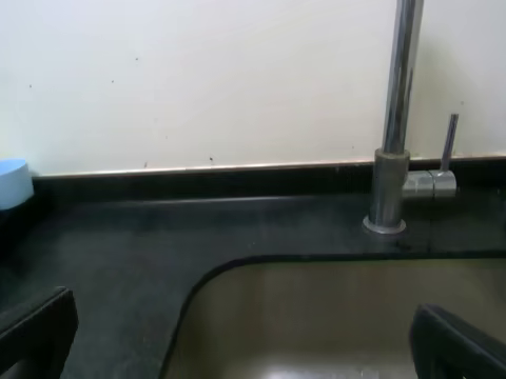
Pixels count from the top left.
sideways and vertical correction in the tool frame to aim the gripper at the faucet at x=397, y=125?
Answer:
16.4 centimetres right, 3.7 centimetres down
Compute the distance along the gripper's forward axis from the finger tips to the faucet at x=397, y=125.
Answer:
roughly 30.0 centimetres
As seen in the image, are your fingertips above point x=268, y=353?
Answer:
yes
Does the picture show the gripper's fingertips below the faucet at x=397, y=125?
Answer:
yes
